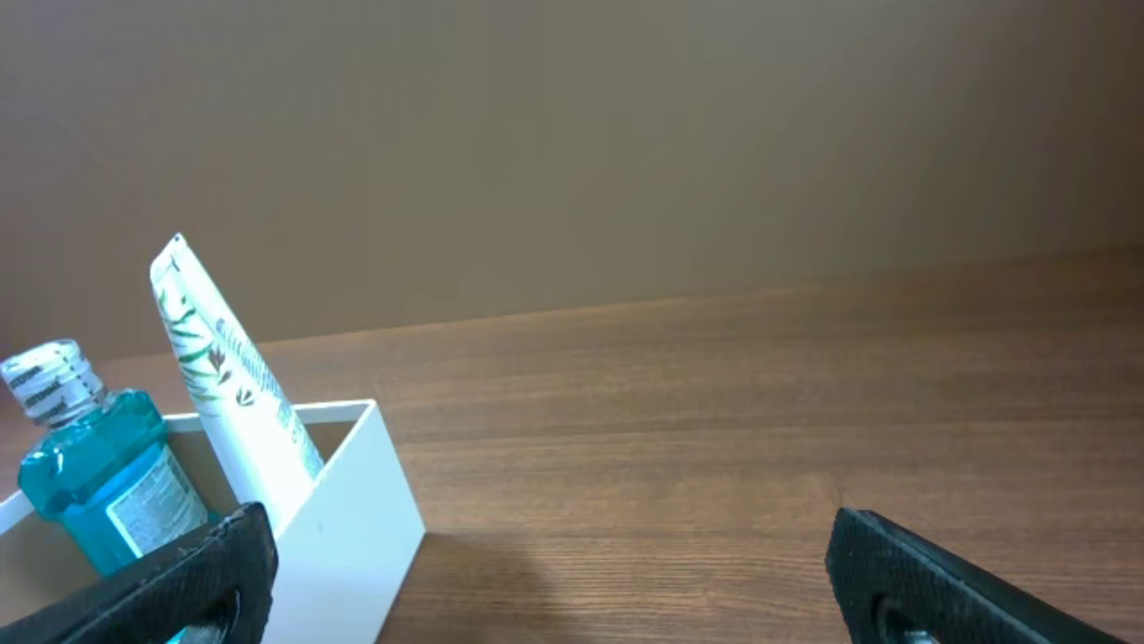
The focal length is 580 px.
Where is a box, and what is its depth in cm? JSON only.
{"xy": [351, 535], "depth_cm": 28.7}
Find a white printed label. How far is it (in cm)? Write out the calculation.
Pixel: (156, 512)
Edges: (117, 527), (188, 482)
Apparent size = √((188 − 117)² + (527 − 482)²) = 84 px
True size ≈ 4.5 cm
Distance = focal length × true size ÷ apparent size = 580 × 4.5 ÷ 84 = 31.1 cm
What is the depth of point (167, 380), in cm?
67.5
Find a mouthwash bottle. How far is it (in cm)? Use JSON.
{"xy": [104, 483], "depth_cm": 28.6}
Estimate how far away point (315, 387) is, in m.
0.59
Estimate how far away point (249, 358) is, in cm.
27.8
